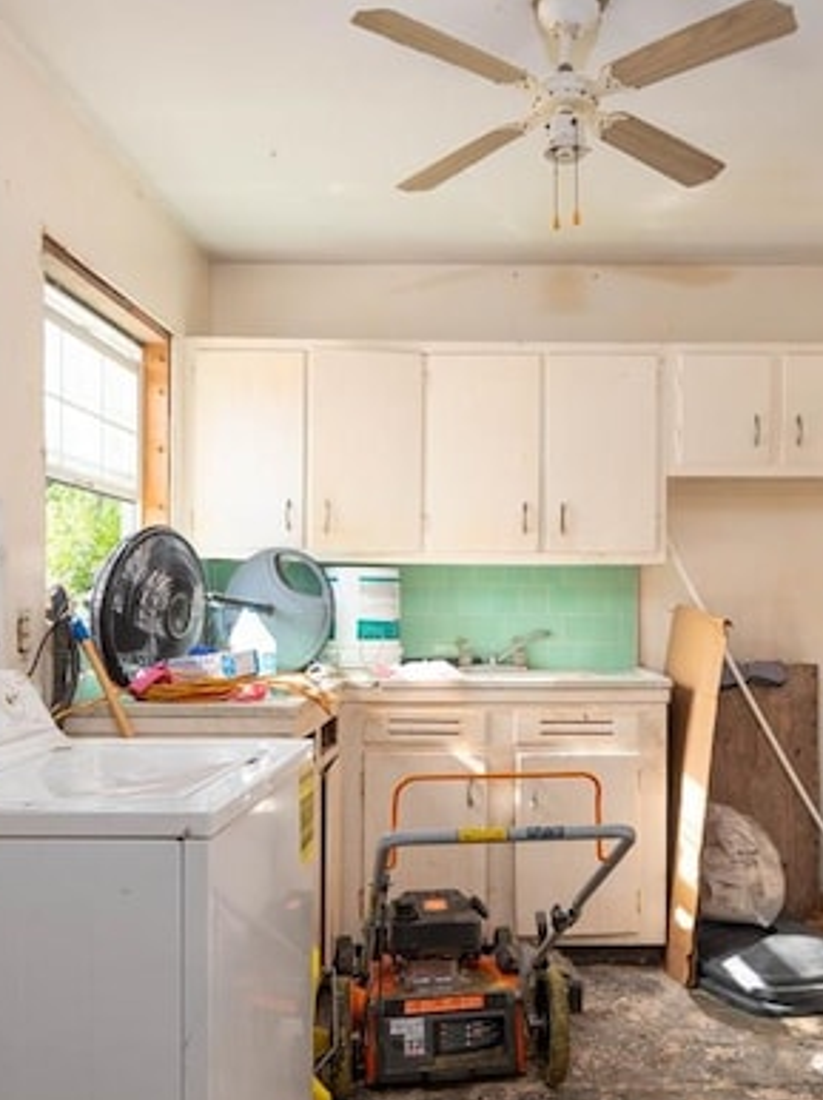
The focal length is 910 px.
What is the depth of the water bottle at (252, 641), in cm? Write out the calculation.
Edges: (257, 612), (258, 674)
True size: about 21.2 cm
Apparent size = sqrt((258 - 257)^2 + (674 - 612)^2) = 62 px
Distance = focal length * true size / apparent size = 910 * 21.2 / 62 = 311.2 cm
